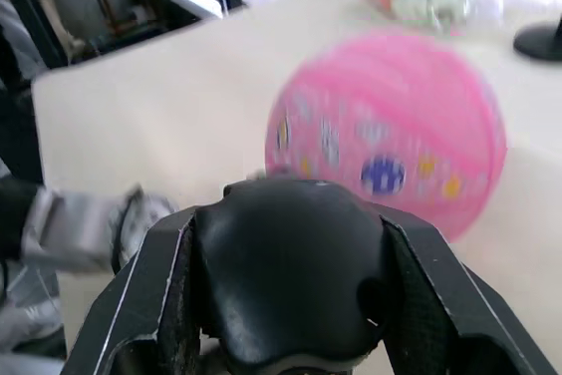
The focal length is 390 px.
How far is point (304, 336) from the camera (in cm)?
6.4
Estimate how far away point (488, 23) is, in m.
0.542
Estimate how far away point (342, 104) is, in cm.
25.2
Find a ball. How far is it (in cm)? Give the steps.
Pixel: (388, 118)
Opposite edges: (289, 82), (503, 163)
Apparent size = √((503 − 289)² + (163 − 82)²) = 229 px
Physical size ≈ 15.4 cm
Depth = focal length × physical size ÷ apparent size = 390 × 15.4 ÷ 229 = 26.2 cm
